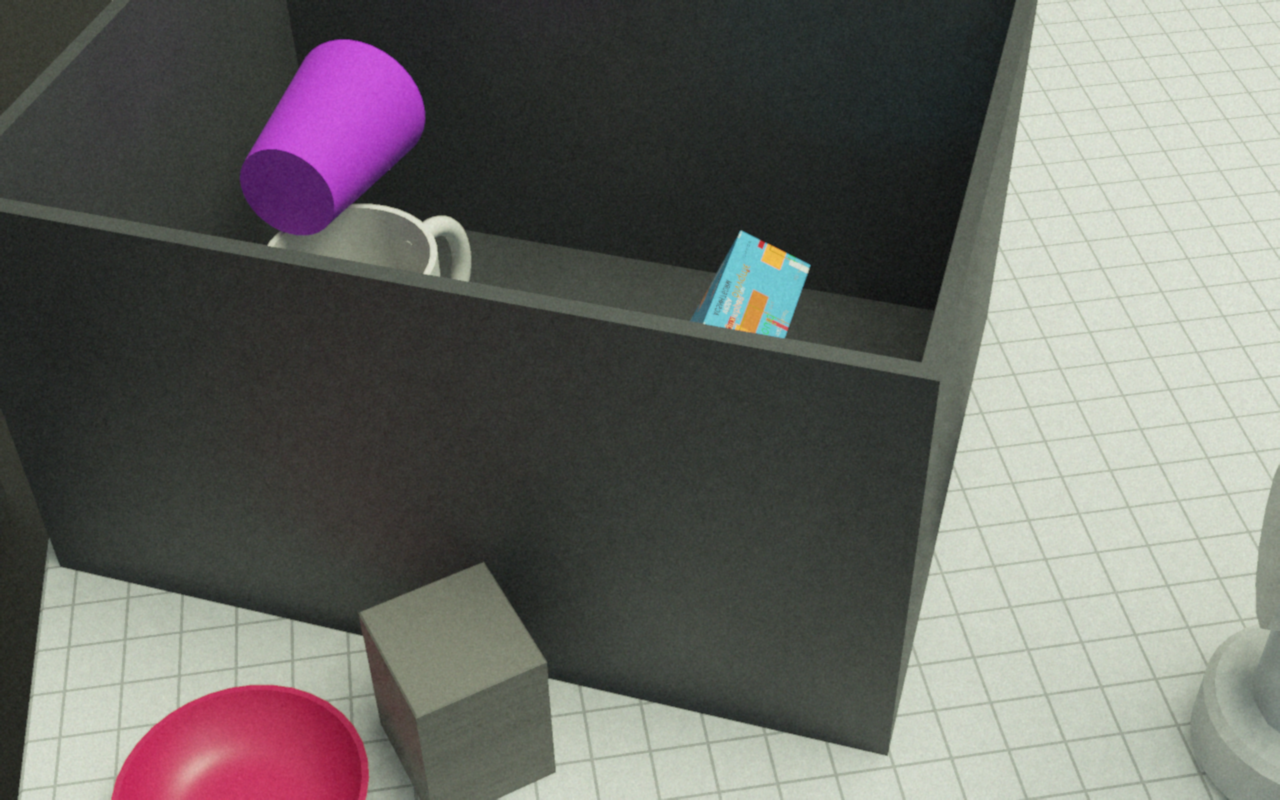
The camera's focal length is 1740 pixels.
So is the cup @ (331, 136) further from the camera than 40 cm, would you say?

Yes.

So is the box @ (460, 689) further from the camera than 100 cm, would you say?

No.

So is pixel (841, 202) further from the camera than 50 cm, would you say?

Yes.

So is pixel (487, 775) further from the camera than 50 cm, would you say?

Yes.

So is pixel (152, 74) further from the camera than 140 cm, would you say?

No.

